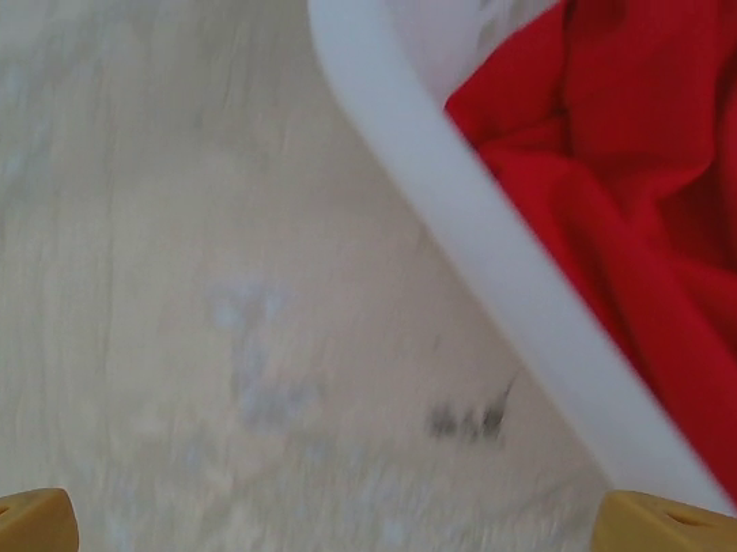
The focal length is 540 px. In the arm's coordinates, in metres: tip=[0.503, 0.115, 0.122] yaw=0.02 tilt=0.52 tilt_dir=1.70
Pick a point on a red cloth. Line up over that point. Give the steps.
Red cloth: pixel (615, 116)
Spot straight below the gripper: (354, 429)
Error right in the picture ~ 0.094 m
Error up in the picture ~ 0.113 m
Picture right, in the arm's axes = (cos(yaw), sin(yaw)) = (cos(0.02), sin(0.02)) = (1.000, 0.020)
Picture up, in the arm's axes = (-sin(yaw), cos(yaw)) = (-0.020, 1.000)
Move = error right * picture right + error up * picture up = 0.094 * (1.000, 0.020) + 0.113 * (-0.020, 1.000) = (0.092, 0.115) m
New position = tip + move = (0.503, 0.115) + (0.092, 0.115) = (0.595, 0.230) m
Length of the move = sqrt(0.092**2 + 0.115**2) = 0.147 m
Lined up already (within 0.02 m)? 0.147 >= 0.02, so no
